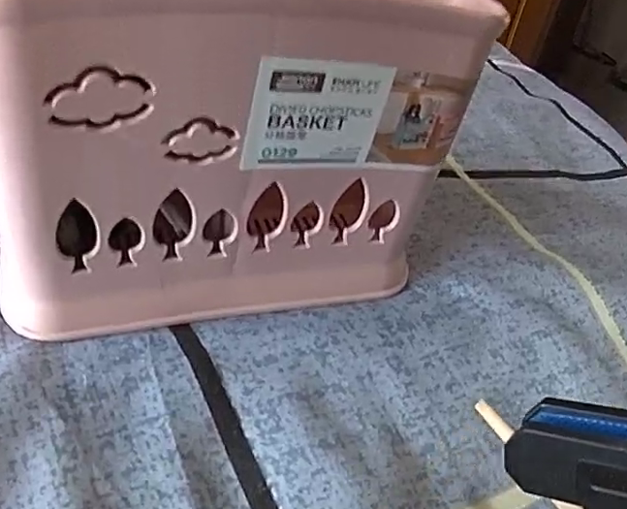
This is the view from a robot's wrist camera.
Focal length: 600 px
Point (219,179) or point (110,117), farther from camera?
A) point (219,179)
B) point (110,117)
A

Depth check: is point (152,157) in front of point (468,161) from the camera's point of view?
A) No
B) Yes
B

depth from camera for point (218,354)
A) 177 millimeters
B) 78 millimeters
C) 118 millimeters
A

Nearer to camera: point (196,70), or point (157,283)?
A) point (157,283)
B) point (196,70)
B

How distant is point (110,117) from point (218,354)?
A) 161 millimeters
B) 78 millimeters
B

